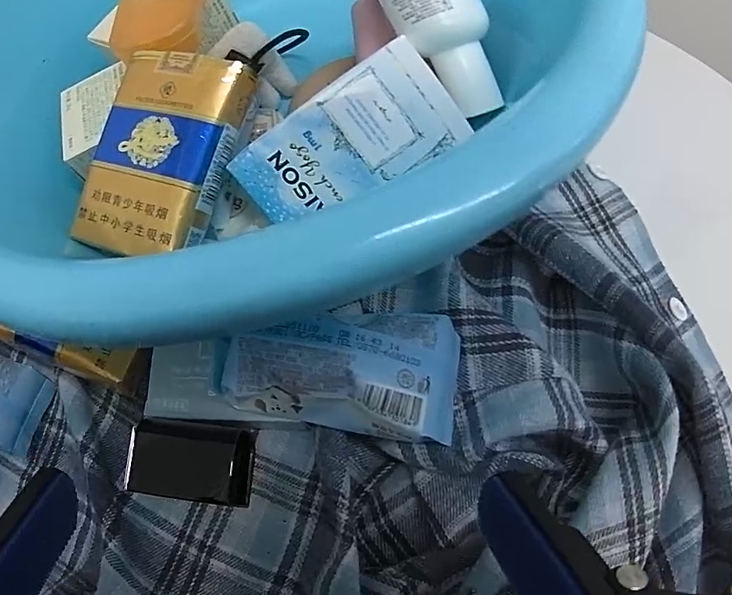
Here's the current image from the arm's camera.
[INFO] depth to the point at (197, 72): 144 millimetres
[INFO] Distance (the point at (233, 267), the point at (193, 142)): 85 millimetres
[INFO] spatial distance the point at (332, 128) to the point at (197, 72): 50 millimetres
[INFO] the point at (332, 128) depth estimate: 151 millimetres
[INFO] depth reading for the point at (90, 29): 186 millimetres
[INFO] farthest of the point at (233, 267) and the point at (259, 5): the point at (259, 5)
